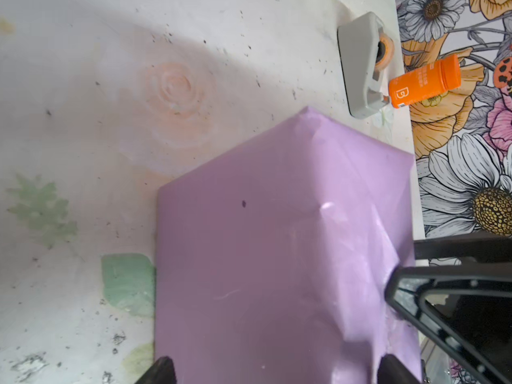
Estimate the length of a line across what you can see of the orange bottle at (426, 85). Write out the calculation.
Real size ~ 5.1 cm
Opposite edges: (419, 68), (431, 96)
Apparent size = sqrt((431 - 419)**2 + (96 - 68)**2) = 30 px
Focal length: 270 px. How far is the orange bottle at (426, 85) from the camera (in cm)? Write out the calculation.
Depth = focal length * real size / apparent size = 270 * 5.1 / 30 = 45.9 cm
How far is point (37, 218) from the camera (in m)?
0.133
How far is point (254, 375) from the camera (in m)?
0.105
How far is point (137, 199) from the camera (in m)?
0.169
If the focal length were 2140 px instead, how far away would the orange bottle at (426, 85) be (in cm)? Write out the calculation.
Depth = focal length * real size / apparent size = 2140 * 5.1 / 30 = 363.8 cm
